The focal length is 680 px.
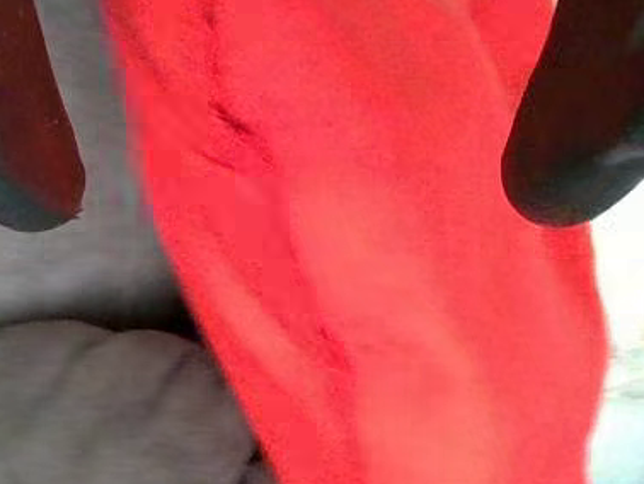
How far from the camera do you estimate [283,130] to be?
4.91 inches

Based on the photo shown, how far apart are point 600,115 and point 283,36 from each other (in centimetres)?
6.0

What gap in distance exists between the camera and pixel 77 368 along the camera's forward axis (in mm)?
201

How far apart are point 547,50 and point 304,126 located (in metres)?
0.049

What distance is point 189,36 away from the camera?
0.118m

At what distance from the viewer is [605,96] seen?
7.6cm

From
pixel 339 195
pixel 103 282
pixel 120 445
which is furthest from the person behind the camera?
pixel 103 282

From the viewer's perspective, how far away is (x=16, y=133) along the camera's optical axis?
7.3 cm

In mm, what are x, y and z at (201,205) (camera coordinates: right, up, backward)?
(-26, 8, -144)

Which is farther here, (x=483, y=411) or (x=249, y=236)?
(x=483, y=411)

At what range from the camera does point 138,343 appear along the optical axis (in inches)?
8.53

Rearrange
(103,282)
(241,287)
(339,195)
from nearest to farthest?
(339,195), (241,287), (103,282)

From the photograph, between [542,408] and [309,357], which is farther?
[542,408]

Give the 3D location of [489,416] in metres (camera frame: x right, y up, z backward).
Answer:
(0.040, -0.042, -0.168)

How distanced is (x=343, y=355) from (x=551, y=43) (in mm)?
85

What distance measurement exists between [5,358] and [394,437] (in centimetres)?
12.1

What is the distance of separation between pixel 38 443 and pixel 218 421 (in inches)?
2.09

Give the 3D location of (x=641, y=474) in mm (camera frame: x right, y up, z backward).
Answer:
(438, -320, -970)

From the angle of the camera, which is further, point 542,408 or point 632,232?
point 632,232

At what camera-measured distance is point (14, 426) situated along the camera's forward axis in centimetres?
18.5

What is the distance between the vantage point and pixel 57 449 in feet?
0.600

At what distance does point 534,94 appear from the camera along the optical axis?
0.305 ft
